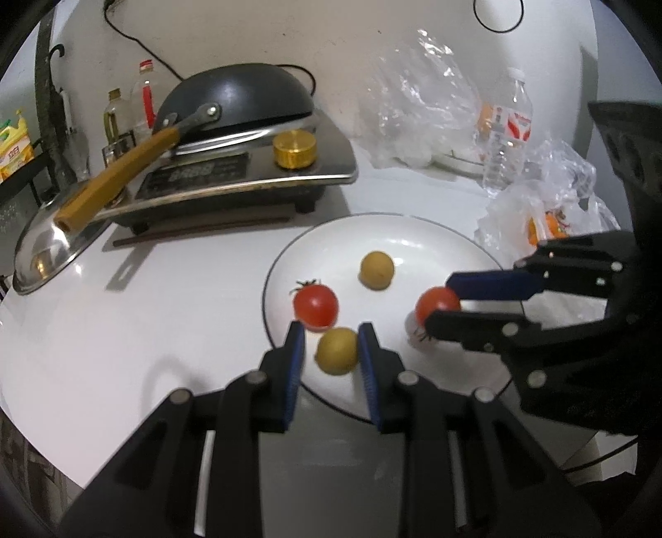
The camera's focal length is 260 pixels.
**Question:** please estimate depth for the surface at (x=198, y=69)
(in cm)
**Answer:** 41.9 cm

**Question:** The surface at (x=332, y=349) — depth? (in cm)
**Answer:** 12.6 cm

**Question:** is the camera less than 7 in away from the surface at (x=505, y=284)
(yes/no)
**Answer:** yes

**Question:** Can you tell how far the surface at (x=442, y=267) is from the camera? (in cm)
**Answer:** 19.8 cm

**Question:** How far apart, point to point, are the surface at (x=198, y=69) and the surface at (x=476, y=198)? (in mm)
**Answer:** 673 mm

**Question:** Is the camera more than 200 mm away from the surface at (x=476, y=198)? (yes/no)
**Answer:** yes

